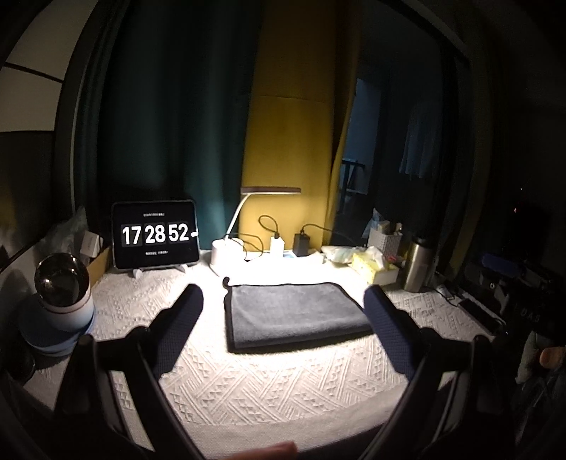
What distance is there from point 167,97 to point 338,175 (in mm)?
570

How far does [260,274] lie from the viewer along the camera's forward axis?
595 millimetres

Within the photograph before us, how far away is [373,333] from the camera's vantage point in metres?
0.401

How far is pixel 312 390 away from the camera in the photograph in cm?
26.8

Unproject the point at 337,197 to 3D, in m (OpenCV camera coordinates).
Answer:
(0.185, -0.104, 0.704)

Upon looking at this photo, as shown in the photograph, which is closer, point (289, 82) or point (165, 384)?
point (165, 384)

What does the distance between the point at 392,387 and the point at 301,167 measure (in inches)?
23.05

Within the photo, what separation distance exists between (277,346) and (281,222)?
0.405 m

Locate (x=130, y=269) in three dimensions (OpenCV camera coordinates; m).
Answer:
(-0.398, 0.108, 0.463)

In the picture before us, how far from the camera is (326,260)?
0.733m

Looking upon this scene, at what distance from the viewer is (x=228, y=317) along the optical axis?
0.399 metres

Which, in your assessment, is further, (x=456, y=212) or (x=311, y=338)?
(x=456, y=212)

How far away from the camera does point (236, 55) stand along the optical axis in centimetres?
47.3

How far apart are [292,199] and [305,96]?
0.313 m

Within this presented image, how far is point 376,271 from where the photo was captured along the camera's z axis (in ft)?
1.759

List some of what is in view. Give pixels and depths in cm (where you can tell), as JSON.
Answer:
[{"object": "grey towel", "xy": [295, 313], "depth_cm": 44.5}, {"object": "lamp", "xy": [270, 191]}, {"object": "steel bottle", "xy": [419, 263], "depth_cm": 52.4}, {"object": "clock screen", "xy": [156, 236], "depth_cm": 51.9}, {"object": "white patterned cloth", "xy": [247, 382], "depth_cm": 27.2}]

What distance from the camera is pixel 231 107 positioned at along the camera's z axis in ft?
1.780

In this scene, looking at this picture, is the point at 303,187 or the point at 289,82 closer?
the point at 289,82
